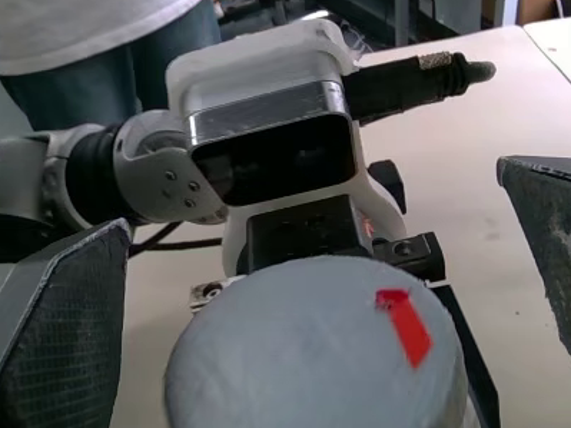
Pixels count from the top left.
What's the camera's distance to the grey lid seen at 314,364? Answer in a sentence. The range from the camera to the grey lid seen at 314,364 is 7.8 cm.
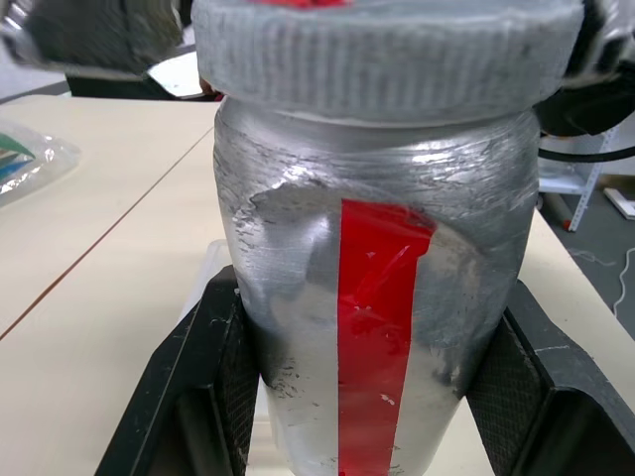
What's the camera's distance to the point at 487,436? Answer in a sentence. The range from the camera to the point at 487,436 is 7.2 cm.
